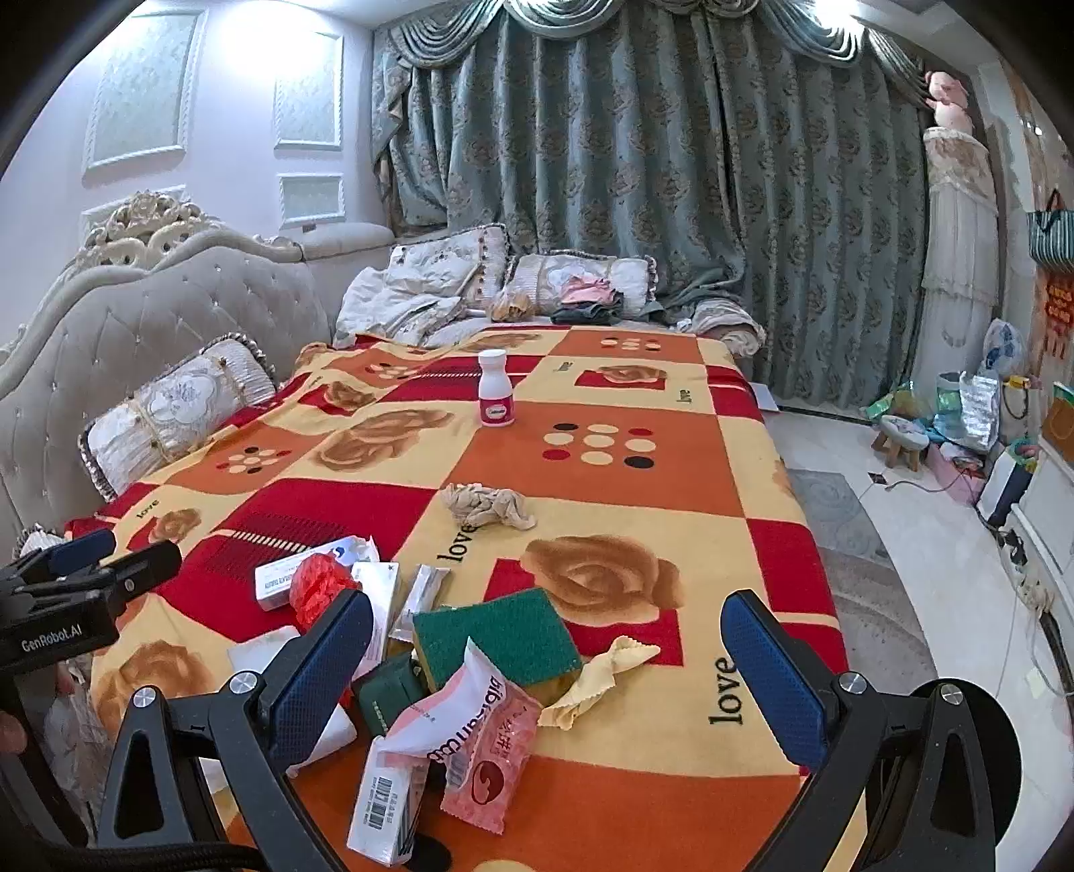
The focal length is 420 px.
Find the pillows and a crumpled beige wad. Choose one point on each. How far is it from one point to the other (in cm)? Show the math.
Pillows: at (457, 269), depth ~ 174.3 cm
Crumpled beige wad: at (487, 505), depth ~ 39.5 cm
Offset in the image plane ~ 105.7 cm
Depth offset = 174.3 - 39.5 = 134.8 cm
Distance = sqrt(offset in the image plane**2 + depth offset**2) = sqrt(105.7**2 + 134.8**2) = 171.3 cm
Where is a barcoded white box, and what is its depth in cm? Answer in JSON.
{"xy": [386, 805], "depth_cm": 15.2}
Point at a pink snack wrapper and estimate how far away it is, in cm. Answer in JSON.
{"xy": [470, 745], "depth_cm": 17.6}
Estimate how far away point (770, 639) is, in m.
0.081
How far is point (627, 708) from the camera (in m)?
0.237
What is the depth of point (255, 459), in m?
0.670
